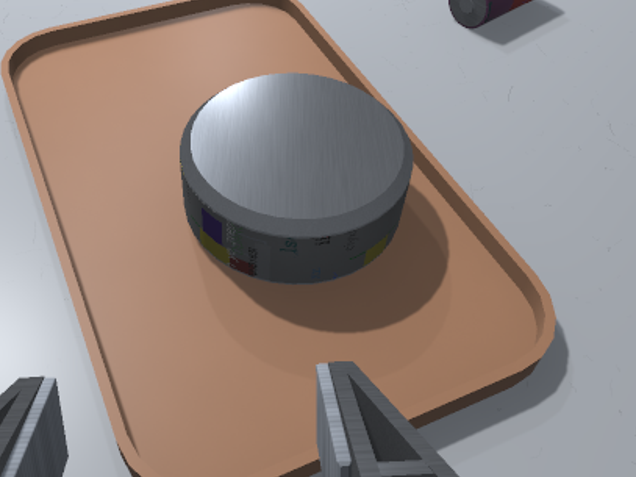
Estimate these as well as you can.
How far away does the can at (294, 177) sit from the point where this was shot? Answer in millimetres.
237 millimetres
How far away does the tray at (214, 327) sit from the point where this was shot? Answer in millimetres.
237 millimetres
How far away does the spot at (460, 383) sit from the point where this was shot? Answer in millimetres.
232 millimetres
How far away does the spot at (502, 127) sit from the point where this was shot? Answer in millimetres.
321 millimetres
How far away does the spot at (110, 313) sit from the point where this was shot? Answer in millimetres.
236 millimetres
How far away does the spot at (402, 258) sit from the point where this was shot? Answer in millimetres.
263 millimetres
